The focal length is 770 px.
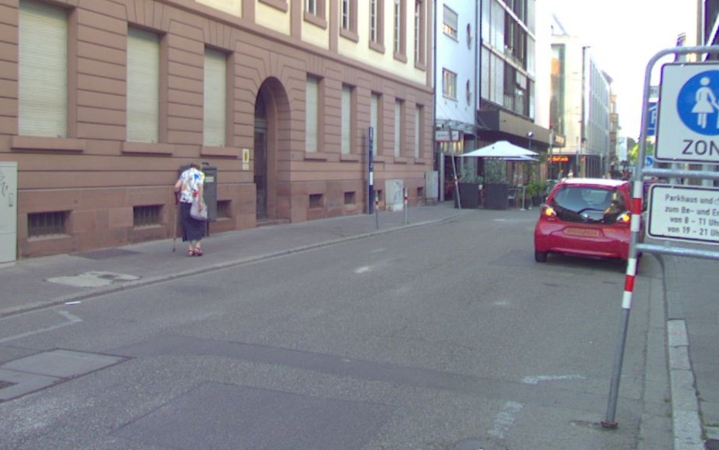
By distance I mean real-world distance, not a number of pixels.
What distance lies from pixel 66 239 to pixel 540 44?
187ft

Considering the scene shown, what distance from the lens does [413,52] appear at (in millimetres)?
31135

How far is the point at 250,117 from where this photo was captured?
1815 cm

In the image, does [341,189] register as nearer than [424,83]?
Yes

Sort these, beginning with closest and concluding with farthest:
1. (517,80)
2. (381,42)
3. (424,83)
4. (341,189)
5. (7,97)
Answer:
(7,97) → (341,189) → (381,42) → (424,83) → (517,80)

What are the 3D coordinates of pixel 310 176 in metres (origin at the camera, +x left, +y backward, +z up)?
(1.38, -21.69, 1.34)

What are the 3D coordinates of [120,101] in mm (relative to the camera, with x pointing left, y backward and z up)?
(4307, -13398, 2145)

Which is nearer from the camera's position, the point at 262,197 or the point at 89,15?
the point at 89,15

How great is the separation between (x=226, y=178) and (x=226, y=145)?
0.84 metres

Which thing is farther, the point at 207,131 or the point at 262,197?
the point at 262,197

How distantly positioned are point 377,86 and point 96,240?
15597mm

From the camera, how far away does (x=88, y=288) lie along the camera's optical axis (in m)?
9.58

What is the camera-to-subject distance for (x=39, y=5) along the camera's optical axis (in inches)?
461

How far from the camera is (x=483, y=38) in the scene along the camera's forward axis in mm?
42715

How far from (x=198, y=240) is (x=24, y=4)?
15.3ft

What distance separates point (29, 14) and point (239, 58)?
6.55 metres

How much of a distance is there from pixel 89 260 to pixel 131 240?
1.97 m

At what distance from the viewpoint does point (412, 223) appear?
23.5 m

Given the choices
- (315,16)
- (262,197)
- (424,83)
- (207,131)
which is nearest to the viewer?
(207,131)

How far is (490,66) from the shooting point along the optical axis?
44578mm

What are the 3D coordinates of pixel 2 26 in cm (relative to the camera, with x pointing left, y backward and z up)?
(526, -1071, 283)

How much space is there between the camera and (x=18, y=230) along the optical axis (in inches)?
441

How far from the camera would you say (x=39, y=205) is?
1155cm
